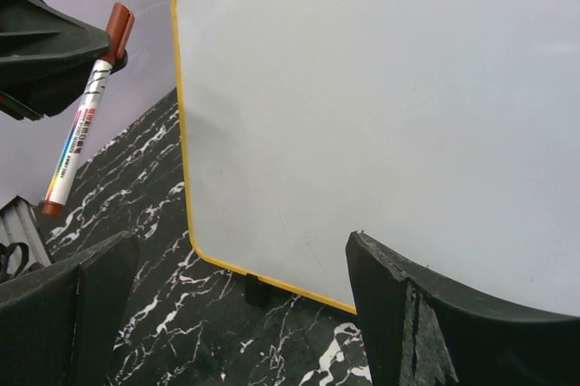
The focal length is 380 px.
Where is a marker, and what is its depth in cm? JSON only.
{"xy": [123, 17], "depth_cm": 23.5}
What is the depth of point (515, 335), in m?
0.054
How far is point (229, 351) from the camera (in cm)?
36.7
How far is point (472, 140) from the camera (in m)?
0.231
